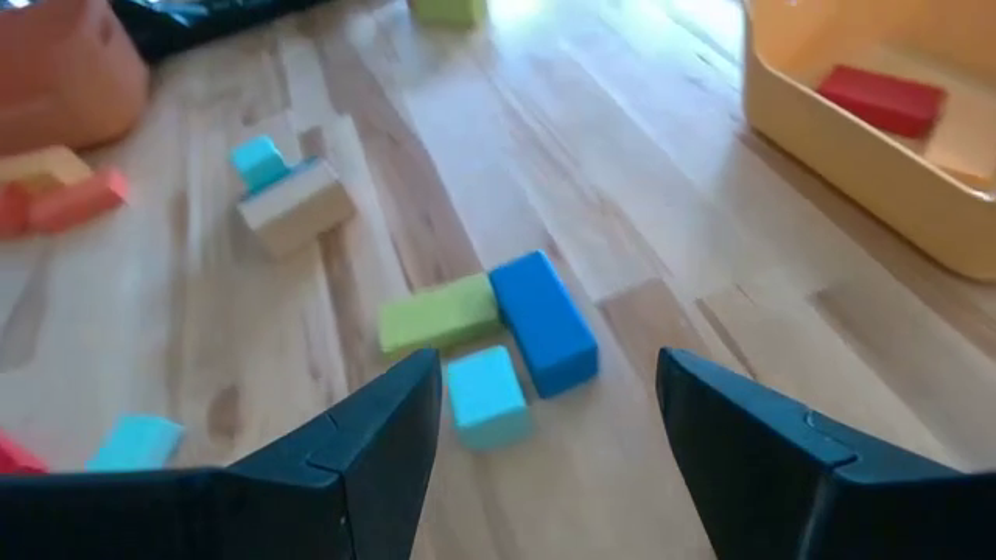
the small teal cube-shaped block at [492, 420] forward offset from the gripper tips along the gripper's pointing direction: 78 mm
in-plane offset from the tool axis to the small teal cube-shaped block at [492, 420]: 17 mm left and 71 mm down
sideways alignment to the orange block at [67, 207]: 332 mm left
the smaller red bar at [897, 103] above/below tool axis (wrist cam): 50 mm up
the smaller red bar at [897, 103] ahead of fingertips along the gripper's axis: 205 mm
gripper lateral delta to the smaller red bar at [897, 103]: 207 mm right
